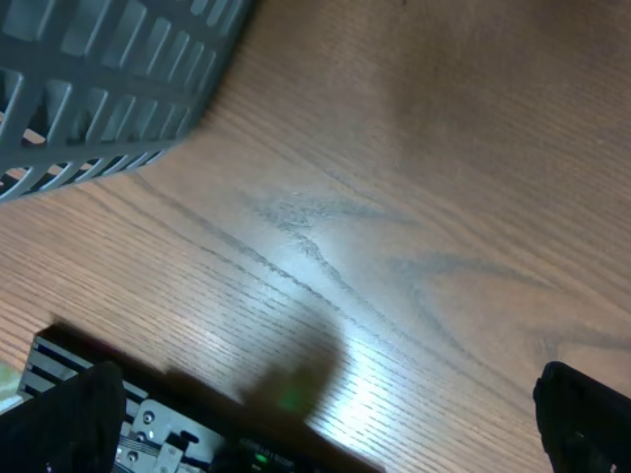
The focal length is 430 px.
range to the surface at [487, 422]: 31.9 cm
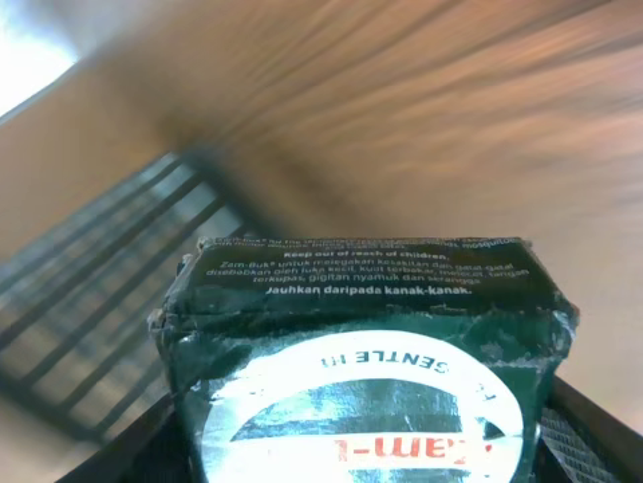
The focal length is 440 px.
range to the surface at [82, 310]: 38.4 cm
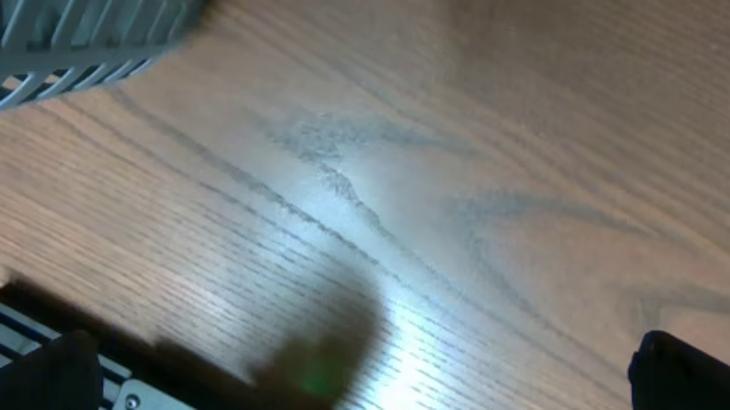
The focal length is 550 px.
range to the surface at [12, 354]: 34.4 cm
